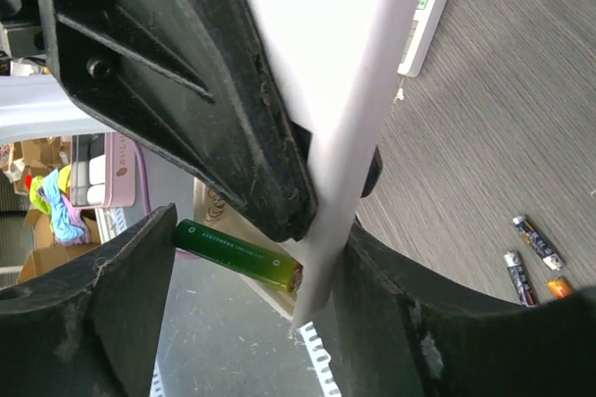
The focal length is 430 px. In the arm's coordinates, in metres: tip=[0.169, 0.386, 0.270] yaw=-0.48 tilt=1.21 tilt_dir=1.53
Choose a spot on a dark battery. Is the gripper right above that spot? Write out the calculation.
Dark battery: pixel (546, 253)
Spot straight below the gripper: (249, 216)
Error right in the picture ≈ 0.027 m
Error up in the picture ≈ -0.022 m
Picture right, in the arm's axes = (cos(yaw), sin(yaw)) = (cos(-0.48), sin(-0.48)) = (0.887, -0.462)
Picture up, in the arm's axes = (-sin(yaw), cos(yaw)) = (0.462, 0.887)
Move = error right × picture right + error up × picture up = 0.027 × (0.887, -0.462) + (-0.022) × (0.462, 0.887) = (0.014, -0.032) m
Goal = tip + move = (0.169, 0.386) + (0.014, -0.032) = (0.183, 0.354) m
Distance to move = √(0.014² + (-0.032)²) = 0.035 m
Lined up (within 0.02 m)? 0.035 ≥ 0.02, so no
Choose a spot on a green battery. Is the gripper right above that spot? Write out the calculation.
Green battery: pixel (272, 268)
Spot straight below the gripper: (249, 216)
Error right in the picture ≈ 0.021 m
Error up in the picture ≈ -0.015 m
Picture right, in the arm's axes = (cos(yaw), sin(yaw)) = (cos(-0.48), sin(-0.48)) = (0.887, -0.462)
Picture up, in the arm's axes = (-sin(yaw), cos(yaw)) = (0.462, 0.887)
Move = error right × picture right + error up × picture up = 0.021 × (0.887, -0.462) + (-0.015) × (0.462, 0.887) = (0.012, -0.023) m
Goal = tip + move = (0.169, 0.386) + (0.012, -0.023) = (0.181, 0.363) m
Distance to move = √(0.012² + (-0.023)²) = 0.026 m
Lined up (within 0.02 m)? 0.026 ≥ 0.02, so no
